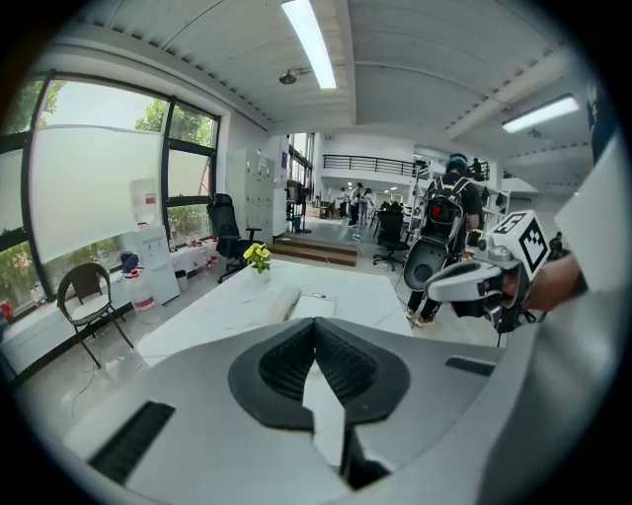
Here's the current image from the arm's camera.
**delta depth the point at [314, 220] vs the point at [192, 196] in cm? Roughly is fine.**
Roughly 321cm.

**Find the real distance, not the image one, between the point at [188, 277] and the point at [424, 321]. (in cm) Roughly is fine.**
About 300cm, straight-line.

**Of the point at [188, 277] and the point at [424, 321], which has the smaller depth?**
The point at [424, 321], I think.

